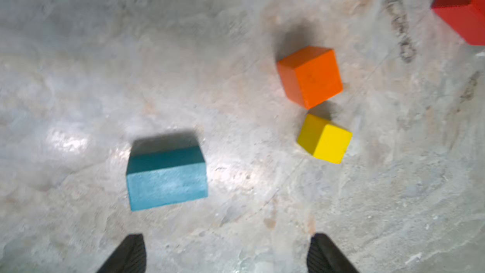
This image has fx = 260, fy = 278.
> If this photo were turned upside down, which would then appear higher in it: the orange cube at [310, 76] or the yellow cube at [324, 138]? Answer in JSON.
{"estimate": "the yellow cube"}
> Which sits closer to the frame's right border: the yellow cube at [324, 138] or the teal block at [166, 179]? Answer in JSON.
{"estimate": "the yellow cube"}
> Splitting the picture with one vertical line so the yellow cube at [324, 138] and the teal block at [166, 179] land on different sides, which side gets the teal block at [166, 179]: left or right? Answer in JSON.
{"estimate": "left"}
